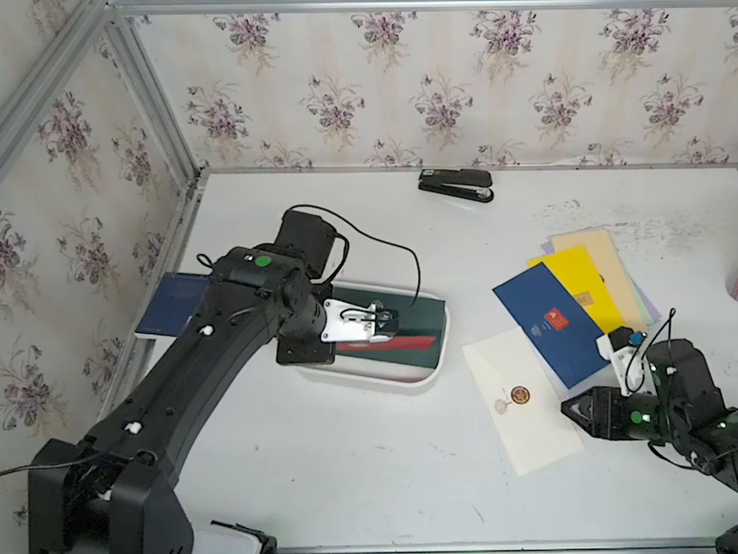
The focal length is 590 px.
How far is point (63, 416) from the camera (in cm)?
87.5
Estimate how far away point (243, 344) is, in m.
0.527
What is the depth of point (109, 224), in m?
0.992
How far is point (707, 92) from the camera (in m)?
1.148
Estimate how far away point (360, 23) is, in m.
1.038
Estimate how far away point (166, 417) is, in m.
0.446
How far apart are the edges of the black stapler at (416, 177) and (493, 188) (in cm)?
15.7
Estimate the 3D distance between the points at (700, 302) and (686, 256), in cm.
10.6
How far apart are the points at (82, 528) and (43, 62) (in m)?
0.657
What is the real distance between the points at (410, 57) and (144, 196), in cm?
56.5
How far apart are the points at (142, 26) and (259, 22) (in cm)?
19.8
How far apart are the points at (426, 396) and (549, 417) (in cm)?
19.0
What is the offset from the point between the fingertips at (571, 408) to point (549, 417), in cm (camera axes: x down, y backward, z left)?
2.7, -3.9, 2.6
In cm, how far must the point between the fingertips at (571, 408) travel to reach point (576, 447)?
6.5
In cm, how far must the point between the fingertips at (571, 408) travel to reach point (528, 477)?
11.4
